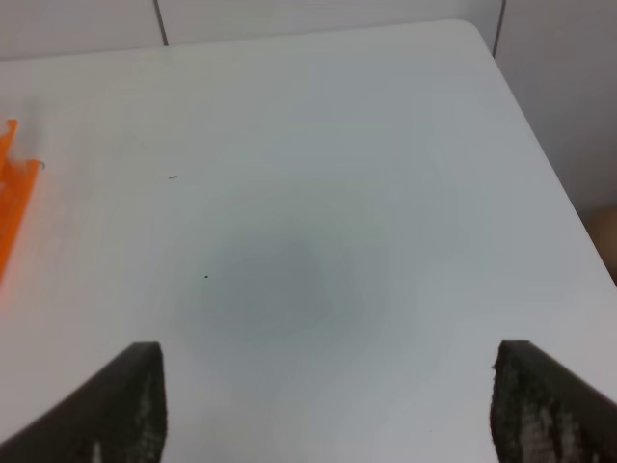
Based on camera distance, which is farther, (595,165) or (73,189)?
(595,165)

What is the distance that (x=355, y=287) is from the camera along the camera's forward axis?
1.489ft

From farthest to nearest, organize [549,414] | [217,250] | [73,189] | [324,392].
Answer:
[73,189] → [217,250] → [324,392] → [549,414]

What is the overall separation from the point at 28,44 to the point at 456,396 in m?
0.598

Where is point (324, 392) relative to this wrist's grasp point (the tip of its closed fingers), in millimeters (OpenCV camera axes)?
(7, 78, 278)

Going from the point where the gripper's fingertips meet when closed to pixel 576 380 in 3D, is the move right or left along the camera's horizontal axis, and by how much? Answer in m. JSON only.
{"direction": "right", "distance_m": 0.042}

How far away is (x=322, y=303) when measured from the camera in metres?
0.446

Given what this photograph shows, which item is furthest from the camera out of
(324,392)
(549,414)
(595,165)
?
(595,165)

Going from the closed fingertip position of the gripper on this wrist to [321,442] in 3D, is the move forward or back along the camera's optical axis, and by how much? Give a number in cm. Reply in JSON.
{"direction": "forward", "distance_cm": 25.6}

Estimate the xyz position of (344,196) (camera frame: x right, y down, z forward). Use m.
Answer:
(0.030, -0.032, 0.519)

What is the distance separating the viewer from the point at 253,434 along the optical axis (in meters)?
0.381

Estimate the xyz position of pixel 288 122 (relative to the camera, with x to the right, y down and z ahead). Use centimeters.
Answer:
(-2.2, -11.0, 59.0)

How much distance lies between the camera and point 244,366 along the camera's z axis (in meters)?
0.413

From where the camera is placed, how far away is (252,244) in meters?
0.486

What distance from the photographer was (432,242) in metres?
0.481

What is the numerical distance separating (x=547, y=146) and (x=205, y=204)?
1.894ft

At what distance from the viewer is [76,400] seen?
0.092m

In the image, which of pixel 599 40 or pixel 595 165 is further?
pixel 595 165

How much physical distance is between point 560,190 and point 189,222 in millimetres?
323

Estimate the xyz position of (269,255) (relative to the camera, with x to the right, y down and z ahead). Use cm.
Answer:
(-3.4, 1.9, 47.9)

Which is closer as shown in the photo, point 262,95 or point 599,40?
point 262,95

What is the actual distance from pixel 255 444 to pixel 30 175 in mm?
333

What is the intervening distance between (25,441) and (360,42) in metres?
0.655

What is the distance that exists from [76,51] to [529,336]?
22.64 inches

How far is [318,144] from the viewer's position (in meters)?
0.567

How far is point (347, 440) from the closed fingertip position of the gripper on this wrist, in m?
0.277

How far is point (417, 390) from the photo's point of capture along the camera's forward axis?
39.6cm
